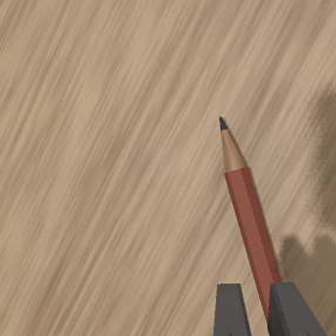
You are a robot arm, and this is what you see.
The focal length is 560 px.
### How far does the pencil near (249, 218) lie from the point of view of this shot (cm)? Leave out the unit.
18.2

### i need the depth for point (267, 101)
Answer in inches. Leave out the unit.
7.4

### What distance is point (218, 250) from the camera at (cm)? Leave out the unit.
19.3

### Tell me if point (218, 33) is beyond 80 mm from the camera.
yes

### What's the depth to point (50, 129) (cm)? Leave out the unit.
20.8

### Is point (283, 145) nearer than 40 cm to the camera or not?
yes

